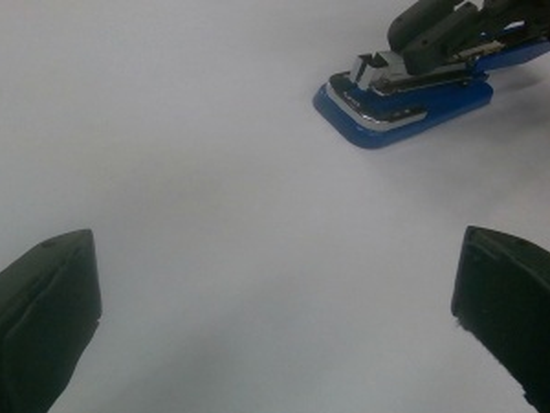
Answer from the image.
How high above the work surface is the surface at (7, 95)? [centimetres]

It's 0.0 cm up.

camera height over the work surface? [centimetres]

The camera is at 14.3 cm.

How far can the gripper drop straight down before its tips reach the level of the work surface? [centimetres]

The tips are 5.3 cm up.

